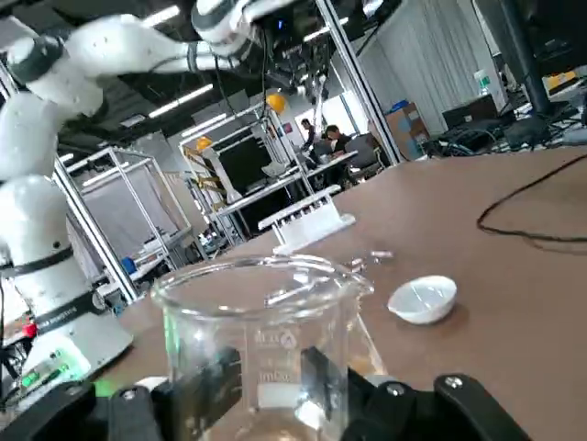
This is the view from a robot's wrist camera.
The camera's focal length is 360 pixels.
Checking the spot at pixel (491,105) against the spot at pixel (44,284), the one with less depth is the spot at pixel (44,284).
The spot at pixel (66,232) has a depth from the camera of 726 mm.
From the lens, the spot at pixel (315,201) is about 897 mm away.
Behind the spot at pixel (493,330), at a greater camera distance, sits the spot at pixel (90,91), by 403 mm.
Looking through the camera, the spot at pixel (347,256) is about 656 mm away.
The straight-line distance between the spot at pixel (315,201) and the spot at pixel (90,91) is 542 mm.
